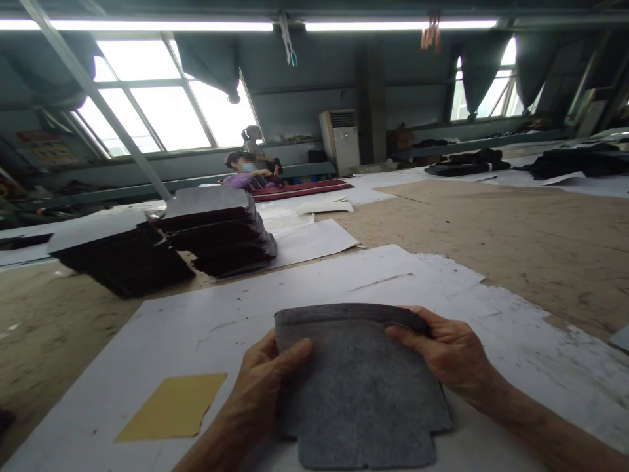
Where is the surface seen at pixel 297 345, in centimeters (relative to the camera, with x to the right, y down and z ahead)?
(-1.7, 15.1, 22.0)

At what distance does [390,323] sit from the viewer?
210 millimetres

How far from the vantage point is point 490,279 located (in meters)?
0.34

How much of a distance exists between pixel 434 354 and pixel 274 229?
0.69 m

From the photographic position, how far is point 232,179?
1.53 meters

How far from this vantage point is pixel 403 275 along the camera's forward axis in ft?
1.32

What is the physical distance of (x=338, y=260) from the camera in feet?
1.65

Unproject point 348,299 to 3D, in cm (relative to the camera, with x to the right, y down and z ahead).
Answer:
(6.2, 15.0, 37.2)

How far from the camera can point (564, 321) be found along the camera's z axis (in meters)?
0.25

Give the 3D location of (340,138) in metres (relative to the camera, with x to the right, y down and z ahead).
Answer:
(0.498, -2.395, 3.864)

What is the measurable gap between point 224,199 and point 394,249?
1.379 ft

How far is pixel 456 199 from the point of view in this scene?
77.6cm

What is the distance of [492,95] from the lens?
429.3 cm

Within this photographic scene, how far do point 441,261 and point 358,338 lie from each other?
305mm

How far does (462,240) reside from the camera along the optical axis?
482mm

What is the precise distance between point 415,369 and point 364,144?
4.38 metres

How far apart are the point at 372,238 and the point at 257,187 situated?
1.51 m
